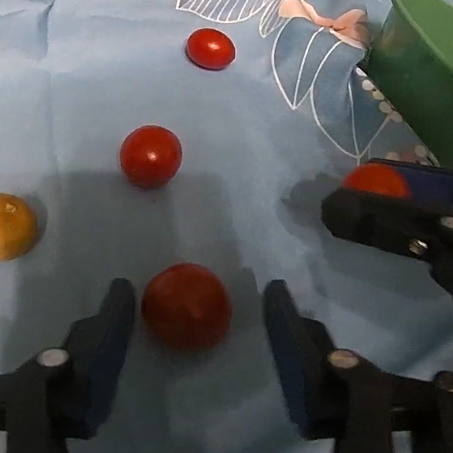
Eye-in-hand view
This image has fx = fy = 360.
With the photo rotated by two full turns, is the red tomato at pixel x=185, y=303 to the right or left of the yellow fruit at pixel x=4, y=231?
A) right
B) left
A
Which side of the red tomato at pixel x=185, y=303, left or right from the camera's view, can a gripper come in from sideways with no risk of bumping the yellow fruit at pixel x=4, y=231?
A) left
B) right
B
